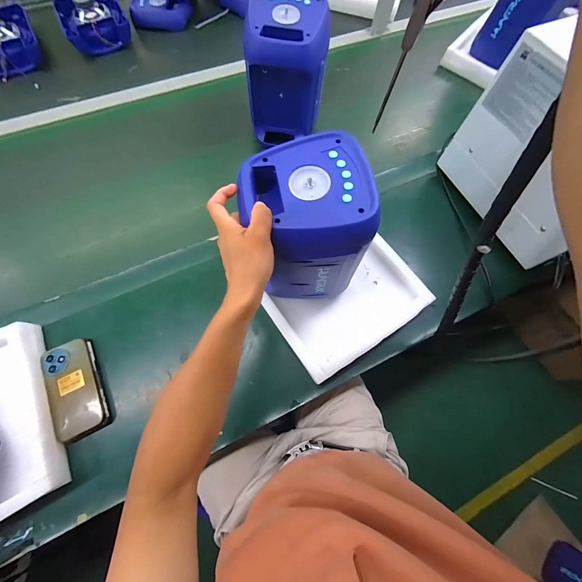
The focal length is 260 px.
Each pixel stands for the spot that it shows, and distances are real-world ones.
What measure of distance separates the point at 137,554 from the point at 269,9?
0.824 meters

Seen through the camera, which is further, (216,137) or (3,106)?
(216,137)

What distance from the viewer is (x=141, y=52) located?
2.788ft

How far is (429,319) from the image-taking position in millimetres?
545

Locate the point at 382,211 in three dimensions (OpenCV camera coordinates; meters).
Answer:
(0.243, -0.211, 0.686)

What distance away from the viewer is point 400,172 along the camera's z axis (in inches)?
27.22

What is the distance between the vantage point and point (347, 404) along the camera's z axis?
1.792 feet

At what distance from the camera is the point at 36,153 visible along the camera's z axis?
77.1 centimetres

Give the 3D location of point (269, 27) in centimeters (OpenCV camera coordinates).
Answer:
(-4.1, -49.7, 48.8)

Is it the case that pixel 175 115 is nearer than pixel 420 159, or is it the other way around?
pixel 420 159

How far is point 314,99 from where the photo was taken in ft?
1.950

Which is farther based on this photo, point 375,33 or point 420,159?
point 375,33

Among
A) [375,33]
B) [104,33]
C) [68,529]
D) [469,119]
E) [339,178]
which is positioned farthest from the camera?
[375,33]

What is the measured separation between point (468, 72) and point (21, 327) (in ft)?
4.268

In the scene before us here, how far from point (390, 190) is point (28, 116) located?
1.015 metres

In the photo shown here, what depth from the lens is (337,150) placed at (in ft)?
1.114

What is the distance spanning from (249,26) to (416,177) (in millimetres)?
494

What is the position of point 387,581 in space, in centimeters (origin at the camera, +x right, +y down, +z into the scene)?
(7.0, 21.0, 18.7)

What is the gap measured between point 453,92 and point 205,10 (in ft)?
3.298

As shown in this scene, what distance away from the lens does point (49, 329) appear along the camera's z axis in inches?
19.53

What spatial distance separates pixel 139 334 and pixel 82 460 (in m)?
0.219

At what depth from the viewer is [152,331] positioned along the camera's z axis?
0.498 meters

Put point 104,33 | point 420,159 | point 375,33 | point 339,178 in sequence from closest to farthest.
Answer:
point 339,178
point 420,159
point 104,33
point 375,33
